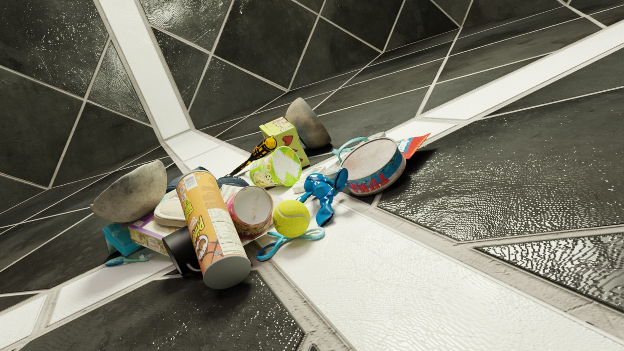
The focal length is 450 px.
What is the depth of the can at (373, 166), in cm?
89.9
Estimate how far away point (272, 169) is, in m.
1.071
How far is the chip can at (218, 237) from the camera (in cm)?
75.9
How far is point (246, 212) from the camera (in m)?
0.770
